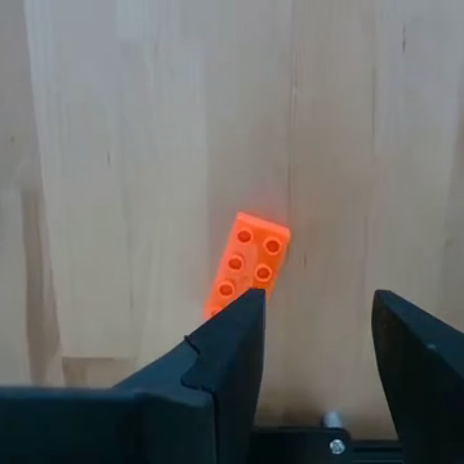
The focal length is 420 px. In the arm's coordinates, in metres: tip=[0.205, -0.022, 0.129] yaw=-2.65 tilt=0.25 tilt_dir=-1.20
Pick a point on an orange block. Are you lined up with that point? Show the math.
Orange block: pixel (248, 263)
Going straight down, the gripper lands at: (293, 243)
Gap right in the image ~ -0.025 m
Gap up in the image ~ -0.009 m
Image right, in the arm's axes = (cos(yaw), sin(yaw)) = (cos(-2.65), sin(-2.65)) = (-0.882, -0.472)
Image up, in the arm's axes = (-sin(yaw), cos(yaw)) = (0.472, -0.882)
Move = gap right * image right + gap up * image up = -0.025 * (-0.882, -0.472) + (-0.009) * (0.472, -0.882) = (0.018, 0.020) m
Target = tip + move = (0.205, -0.022) + (0.018, 0.020) = (0.223, -0.002) m
Distance to move = sqrt(0.018**2 + 0.020**2) = 0.027 m
Lined up (within 0.02 m)? 0.027 >= 0.02, so no
